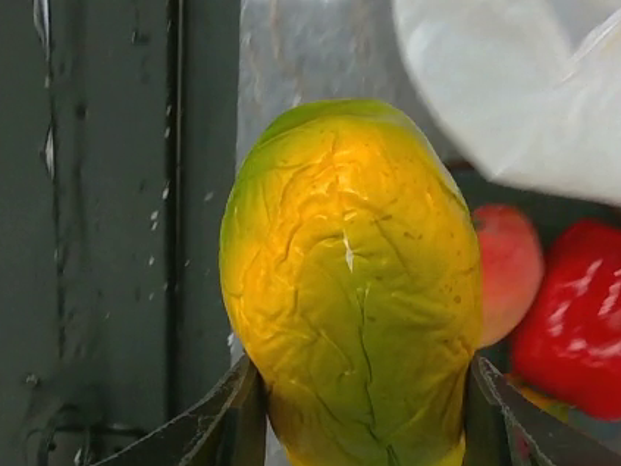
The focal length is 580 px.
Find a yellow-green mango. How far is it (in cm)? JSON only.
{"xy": [351, 291], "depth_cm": 11.8}
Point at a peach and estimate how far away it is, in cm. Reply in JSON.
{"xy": [504, 274], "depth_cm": 25.8}
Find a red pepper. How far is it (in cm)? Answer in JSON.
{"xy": [593, 321], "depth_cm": 25.9}
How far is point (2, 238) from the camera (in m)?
0.317
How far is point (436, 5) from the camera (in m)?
0.181
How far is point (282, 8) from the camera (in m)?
0.298
